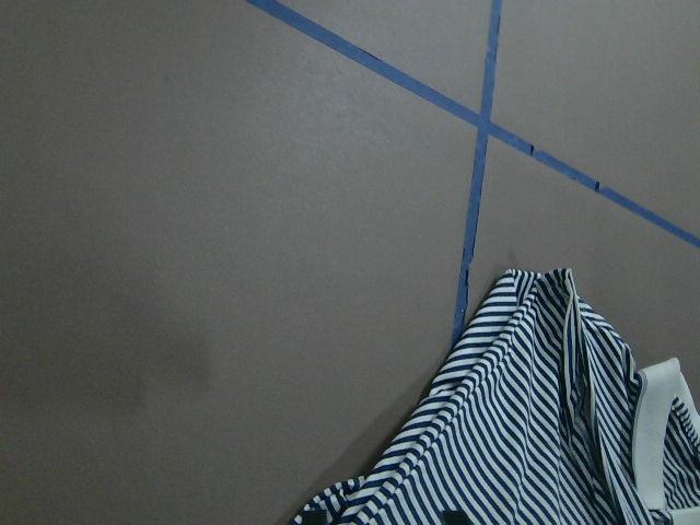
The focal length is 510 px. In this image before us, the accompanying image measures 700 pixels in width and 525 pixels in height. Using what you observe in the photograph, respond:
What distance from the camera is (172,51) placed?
0.808ft

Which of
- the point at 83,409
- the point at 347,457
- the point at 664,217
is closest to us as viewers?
the point at 83,409

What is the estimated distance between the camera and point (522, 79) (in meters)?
0.380

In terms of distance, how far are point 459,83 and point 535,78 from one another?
0.270 ft

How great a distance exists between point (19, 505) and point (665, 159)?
53.8 centimetres

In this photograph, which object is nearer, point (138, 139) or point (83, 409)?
point (83, 409)

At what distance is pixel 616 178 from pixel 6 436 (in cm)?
44.5

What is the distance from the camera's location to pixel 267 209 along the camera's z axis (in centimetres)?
26.0

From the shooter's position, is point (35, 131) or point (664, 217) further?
point (664, 217)

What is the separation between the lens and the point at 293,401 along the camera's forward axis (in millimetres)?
252

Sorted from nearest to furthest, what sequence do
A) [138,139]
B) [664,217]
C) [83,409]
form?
[83,409], [138,139], [664,217]

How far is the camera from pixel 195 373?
23.0cm

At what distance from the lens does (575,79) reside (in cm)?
41.7

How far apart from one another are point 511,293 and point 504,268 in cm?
2.1

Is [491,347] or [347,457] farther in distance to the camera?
[491,347]

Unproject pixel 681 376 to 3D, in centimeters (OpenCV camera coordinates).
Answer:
(26.3, 8.9, 40.3)

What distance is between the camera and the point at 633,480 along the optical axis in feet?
1.227

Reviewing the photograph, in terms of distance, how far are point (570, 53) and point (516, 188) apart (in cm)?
15.0

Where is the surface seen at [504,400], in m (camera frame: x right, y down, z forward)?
(0.094, 0.083, 0.311)

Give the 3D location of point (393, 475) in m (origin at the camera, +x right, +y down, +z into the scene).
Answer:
(0.021, 0.106, 0.256)

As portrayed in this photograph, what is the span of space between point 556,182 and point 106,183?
30.8cm

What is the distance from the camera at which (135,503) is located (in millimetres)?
210

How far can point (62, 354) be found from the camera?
0.205 m
